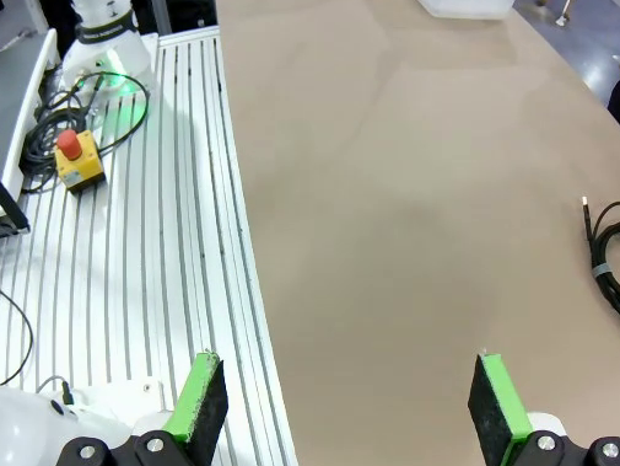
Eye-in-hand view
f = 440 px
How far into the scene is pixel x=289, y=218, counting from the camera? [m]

approximately 0.484m

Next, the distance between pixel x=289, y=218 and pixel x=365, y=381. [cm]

approximately 19.4cm

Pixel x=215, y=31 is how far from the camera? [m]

approximately 0.990m

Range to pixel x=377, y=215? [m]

approximately 0.484m

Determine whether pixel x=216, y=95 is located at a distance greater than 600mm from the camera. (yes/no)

yes

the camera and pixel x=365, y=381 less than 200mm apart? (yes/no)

no

